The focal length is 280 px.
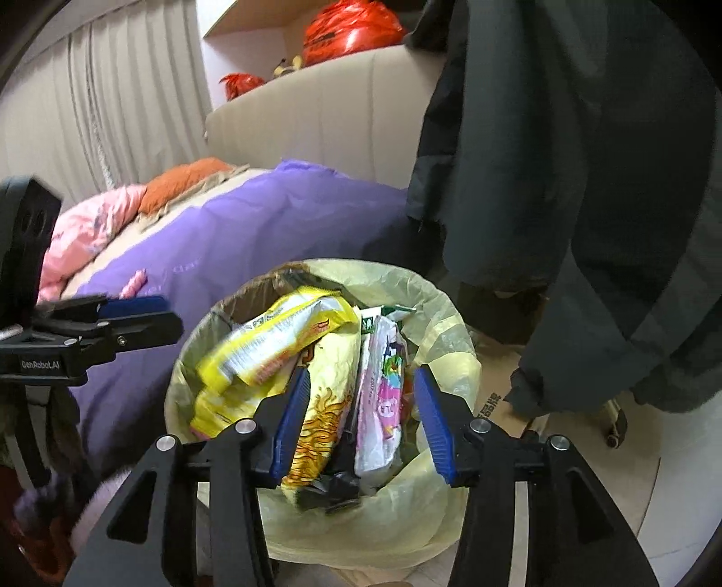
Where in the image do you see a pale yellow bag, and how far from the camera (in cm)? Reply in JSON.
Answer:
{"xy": [432, 325], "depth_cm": 18.9}

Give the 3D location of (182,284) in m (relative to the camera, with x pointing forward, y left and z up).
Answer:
(0.370, 0.280, 0.029)

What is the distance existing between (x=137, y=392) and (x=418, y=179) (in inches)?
19.45

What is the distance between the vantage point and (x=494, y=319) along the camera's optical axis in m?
0.623

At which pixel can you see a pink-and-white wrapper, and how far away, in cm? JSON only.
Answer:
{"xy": [384, 406], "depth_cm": 15.8}

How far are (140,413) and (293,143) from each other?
81.8 cm

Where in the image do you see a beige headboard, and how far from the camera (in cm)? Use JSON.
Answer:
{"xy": [325, 104], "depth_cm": 58.6}

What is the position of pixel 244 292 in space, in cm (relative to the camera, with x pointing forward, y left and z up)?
(23.9, 10.7, 0.9)

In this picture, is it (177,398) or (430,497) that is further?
(177,398)

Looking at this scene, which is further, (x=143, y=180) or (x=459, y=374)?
(x=143, y=180)

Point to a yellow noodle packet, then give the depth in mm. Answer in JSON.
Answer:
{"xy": [325, 406], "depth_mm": 152}

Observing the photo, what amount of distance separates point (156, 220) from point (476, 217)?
93.2 cm

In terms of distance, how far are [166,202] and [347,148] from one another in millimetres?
663

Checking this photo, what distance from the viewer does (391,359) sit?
0.593 ft

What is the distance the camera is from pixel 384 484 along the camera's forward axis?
125mm

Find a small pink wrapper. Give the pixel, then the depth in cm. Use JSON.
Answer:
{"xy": [135, 281], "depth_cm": 38.8}

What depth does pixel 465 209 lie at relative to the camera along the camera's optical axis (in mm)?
306

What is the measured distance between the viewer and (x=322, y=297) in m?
0.213

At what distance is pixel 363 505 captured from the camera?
0.346 ft

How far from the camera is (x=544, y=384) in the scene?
10.36 inches

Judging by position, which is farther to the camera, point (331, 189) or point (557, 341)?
point (331, 189)

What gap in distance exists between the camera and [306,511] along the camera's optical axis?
10.1cm
